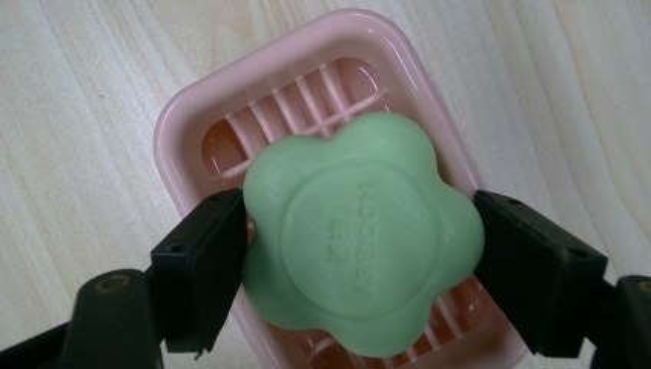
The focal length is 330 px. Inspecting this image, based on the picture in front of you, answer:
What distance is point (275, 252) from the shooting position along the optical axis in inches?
2.79

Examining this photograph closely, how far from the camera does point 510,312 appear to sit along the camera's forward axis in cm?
7.7

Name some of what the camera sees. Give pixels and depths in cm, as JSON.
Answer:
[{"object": "green flower-shaped soap", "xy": [361, 246], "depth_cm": 6.7}, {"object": "pink slatted soap dish", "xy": [192, 122], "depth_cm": 9.9}]

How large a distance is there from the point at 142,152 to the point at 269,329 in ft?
0.280

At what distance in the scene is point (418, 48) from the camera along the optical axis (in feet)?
0.419

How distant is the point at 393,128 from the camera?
0.069 metres

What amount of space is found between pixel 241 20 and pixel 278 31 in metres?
0.015

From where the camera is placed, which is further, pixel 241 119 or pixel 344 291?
pixel 241 119

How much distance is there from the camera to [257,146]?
114mm

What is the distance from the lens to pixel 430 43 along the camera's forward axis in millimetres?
128

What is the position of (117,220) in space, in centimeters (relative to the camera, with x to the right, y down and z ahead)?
(-8.4, 1.5, 13.4)

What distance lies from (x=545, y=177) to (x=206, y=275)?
12.9cm

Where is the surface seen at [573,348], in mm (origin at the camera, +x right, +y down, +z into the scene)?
(49, 32, 66)

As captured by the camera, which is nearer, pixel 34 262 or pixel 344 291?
pixel 344 291

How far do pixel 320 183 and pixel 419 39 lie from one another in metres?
0.090

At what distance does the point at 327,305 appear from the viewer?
68 mm

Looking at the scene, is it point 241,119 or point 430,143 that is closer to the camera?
point 430,143

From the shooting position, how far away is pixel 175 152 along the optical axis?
0.098m
